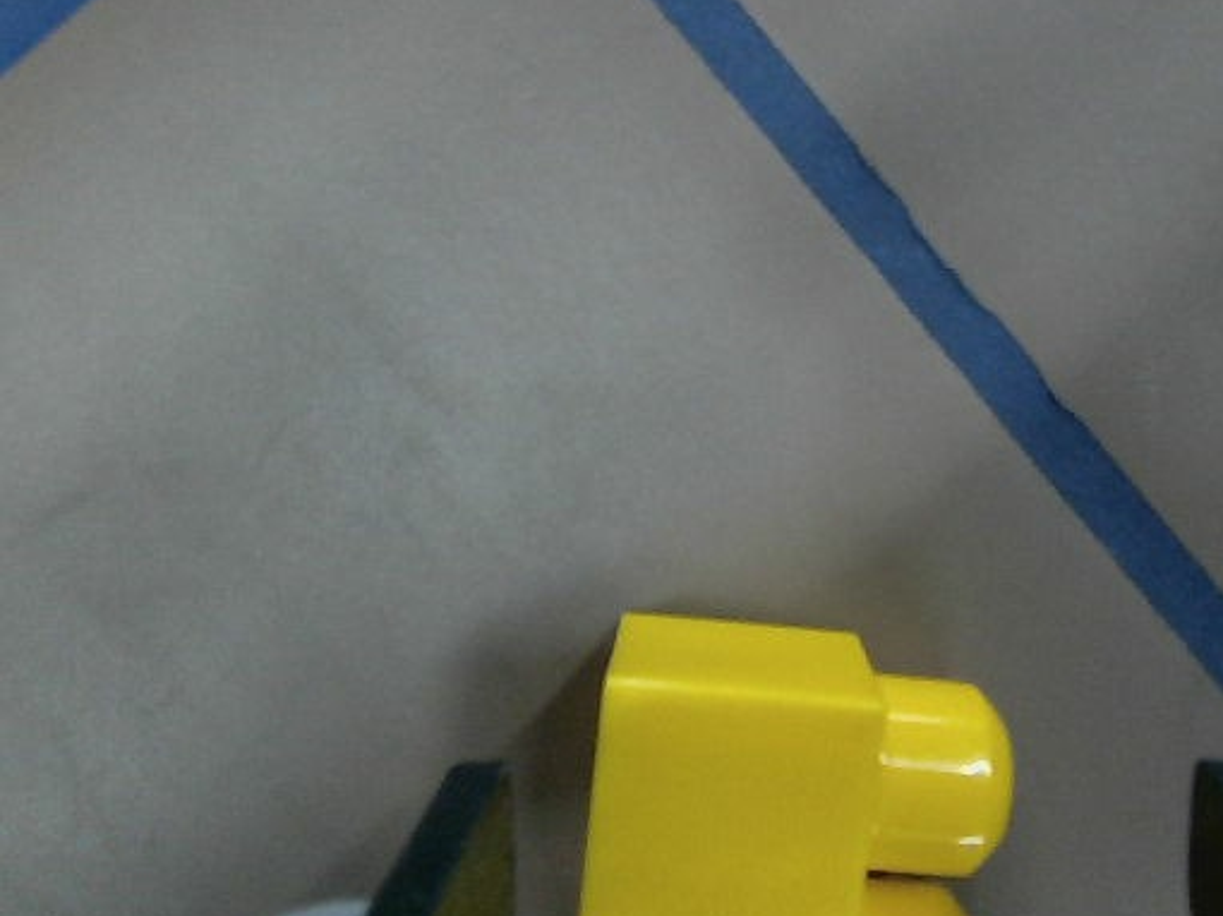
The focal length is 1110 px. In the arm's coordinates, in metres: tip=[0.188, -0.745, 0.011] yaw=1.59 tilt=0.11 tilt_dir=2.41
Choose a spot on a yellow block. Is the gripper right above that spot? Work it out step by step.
Yellow block: pixel (770, 770)
Where the gripper would land: (860, 777)
Gap right in the picture ≈ -0.014 m
Gap up in the picture ≈ 0.006 m
Picture right, in the arm's axes = (cos(yaw), sin(yaw)) = (cos(1.59), sin(1.59)) = (-0.019, 1.000)
Picture up, in the arm's axes = (-sin(yaw), cos(yaw)) = (-1.000, -0.019)
Move = gap right × picture right + gap up × picture up = -0.014 × (-0.019, 1.000) + 0.006 × (-1.000, -0.019) = (-0.006, -0.014) m
Target = tip + move = (0.188, -0.745) + (-0.006, -0.014) = (0.182, -0.759) m
Distance to move = √((-0.006)² + (-0.014)²) = 0.015 m
Lined up (within 0.02 m)? 0.015 < 0.02, so yes
